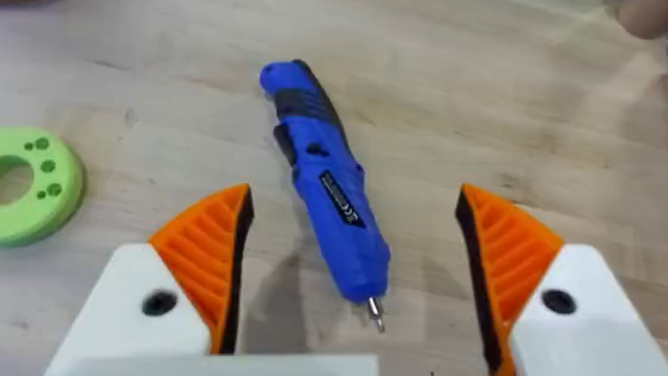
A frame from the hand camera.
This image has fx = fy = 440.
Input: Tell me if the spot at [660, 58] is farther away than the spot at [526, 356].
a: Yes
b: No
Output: a
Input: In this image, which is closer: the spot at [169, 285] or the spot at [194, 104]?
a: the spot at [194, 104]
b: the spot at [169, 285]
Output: b
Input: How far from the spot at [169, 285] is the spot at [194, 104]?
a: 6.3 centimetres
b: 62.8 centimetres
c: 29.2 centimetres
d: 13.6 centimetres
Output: d
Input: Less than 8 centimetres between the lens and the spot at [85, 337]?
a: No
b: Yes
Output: a
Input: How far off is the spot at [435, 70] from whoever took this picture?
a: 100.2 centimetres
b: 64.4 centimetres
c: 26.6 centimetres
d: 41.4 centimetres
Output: c
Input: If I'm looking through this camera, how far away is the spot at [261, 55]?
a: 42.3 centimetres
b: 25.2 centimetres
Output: b
